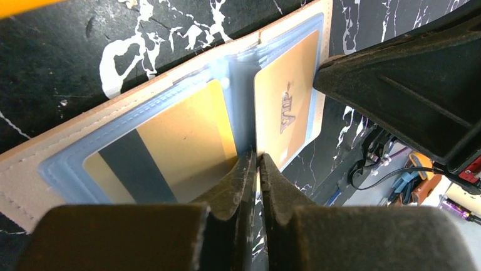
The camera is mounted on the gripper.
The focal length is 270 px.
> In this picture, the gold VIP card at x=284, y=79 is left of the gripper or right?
Looks like right.
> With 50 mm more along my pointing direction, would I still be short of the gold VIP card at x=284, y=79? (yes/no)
no
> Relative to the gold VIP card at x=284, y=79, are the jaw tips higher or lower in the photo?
The jaw tips are lower in the photo.
